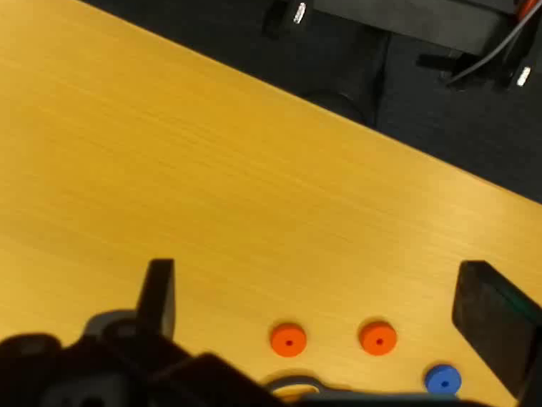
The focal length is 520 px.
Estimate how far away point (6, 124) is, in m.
0.462
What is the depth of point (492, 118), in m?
1.490
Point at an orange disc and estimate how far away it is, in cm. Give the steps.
Pixel: (287, 336)
Opposite edges: (270, 340), (306, 340)
Size in pixels = 306 - 270 = 36 px
True size ~ 3.7 cm
Depth = focal length * true size / size in pixels = 520 * 3.7 / 36 = 53.4 cm
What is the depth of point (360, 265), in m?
0.518
